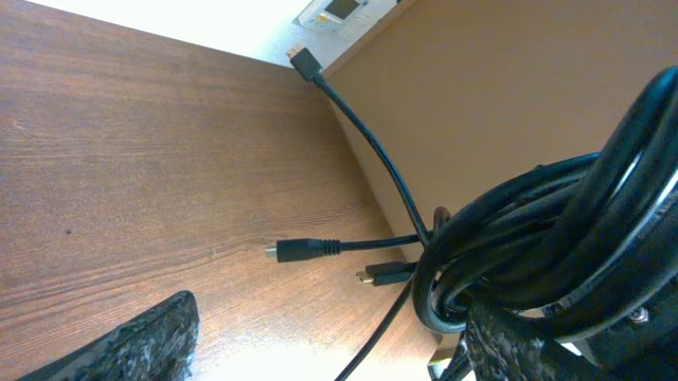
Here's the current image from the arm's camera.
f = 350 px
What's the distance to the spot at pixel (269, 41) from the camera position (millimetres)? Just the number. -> 767
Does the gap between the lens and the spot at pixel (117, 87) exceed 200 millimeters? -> Yep.
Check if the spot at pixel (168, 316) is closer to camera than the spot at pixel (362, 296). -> Yep.
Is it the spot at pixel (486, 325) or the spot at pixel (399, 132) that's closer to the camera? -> spot at pixel (486, 325)
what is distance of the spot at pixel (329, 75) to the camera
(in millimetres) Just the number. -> 988
